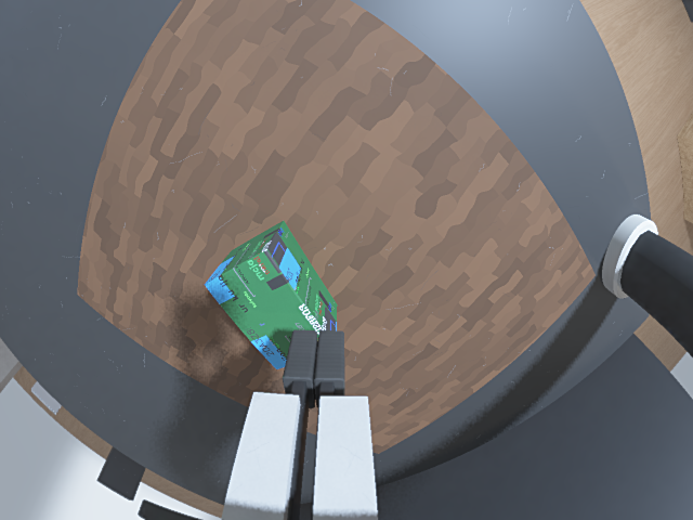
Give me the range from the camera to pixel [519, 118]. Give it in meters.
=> The depth is 0.149 m.
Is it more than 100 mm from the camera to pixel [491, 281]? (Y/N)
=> Y
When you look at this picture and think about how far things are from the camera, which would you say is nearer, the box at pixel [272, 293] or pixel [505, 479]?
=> The box at pixel [272, 293] is closer to the camera.
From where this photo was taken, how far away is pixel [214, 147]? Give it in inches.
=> Estimated at 6.1 in.
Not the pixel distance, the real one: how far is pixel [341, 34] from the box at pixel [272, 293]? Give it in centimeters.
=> Estimated: 15.4 cm.
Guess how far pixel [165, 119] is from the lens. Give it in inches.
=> 5.6 in, roughly.
